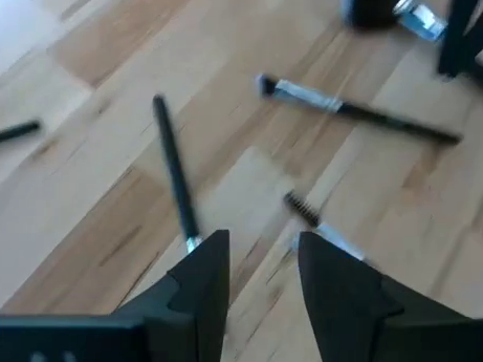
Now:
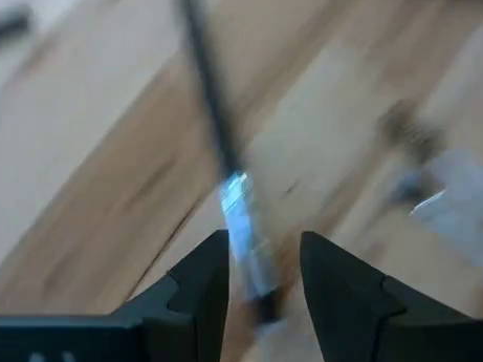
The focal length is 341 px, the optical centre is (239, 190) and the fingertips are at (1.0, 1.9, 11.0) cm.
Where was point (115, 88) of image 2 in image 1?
[101, 174]
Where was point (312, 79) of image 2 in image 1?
[239, 169]
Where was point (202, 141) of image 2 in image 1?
[163, 211]
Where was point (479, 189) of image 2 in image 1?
[345, 247]
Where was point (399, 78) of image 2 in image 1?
[295, 172]
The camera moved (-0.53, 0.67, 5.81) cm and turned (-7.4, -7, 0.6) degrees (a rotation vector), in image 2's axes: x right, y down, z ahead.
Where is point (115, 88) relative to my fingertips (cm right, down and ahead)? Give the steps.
Match in image 1: (101, 174)
Lens distortion: small
With the camera's turn undone = (101, 174) rotated by (7.4, 7, -0.6) degrees = (146, 132)
Disparity in y = 132 - 88 = 44 px
Pixels from centre = 132 - 190 = -58 px
Depth = (focal length * move down - pixels from centre * move ahead) / disparity = (341 * 0.67 - (-58) * 5.81) / 44 = (228.47 - (-336.98)) / 44 = 565.45 / 44 = 12.9 cm
Right of the camera = (x - centre x) * depth / focal length = (115 - 239) * 12.9 / 341 = -4.7 cm
Down from the camera = (y - centre y) * depth / focal length = (88 - 190) * 12.9 / 341 = -3.9 cm
From the fingertips = (right, down, depth) - fingertips = (-4.7, -3.9, 12.9) - (1.0, 1.9, 11.0) = (-5.7, -5.8, 1.9) cm
Between the fingers? no
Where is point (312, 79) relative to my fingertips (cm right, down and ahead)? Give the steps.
Match in image 1: (239, 169)
Lens distortion: small
With the camera's turn undone = (239, 169) rotated by (7.4, 7, -0.6) degrees = (281, 124)
Disparity in y = 124 - 79 = 45 px
Pixels from centre = 124 - 190 = -66 px
Depth = (focal length * move down - pixels from centre * move ahead) / disparity = (341 * 0.67 - (-66) * 5.81) / 45 = (228.47 - (-383.46)) / 45 = 611.93 / 45 = 13.6 cm
Right of the camera = (x - centre x) * depth / focal length = (312 - 239) * 13.6 / 341 = 2.9 cm
Down from the camera = (y - centre y) * depth / focal length = (79 - 190) * 13.6 / 341 = -4.4 cm
From the fingertips = (right, down, depth) - fingertips = (2.9, -4.4, 13.6) - (1.0, 1.9, 11.0) = (1.9, -6.3, 2.6) cm
Between the fingers? no
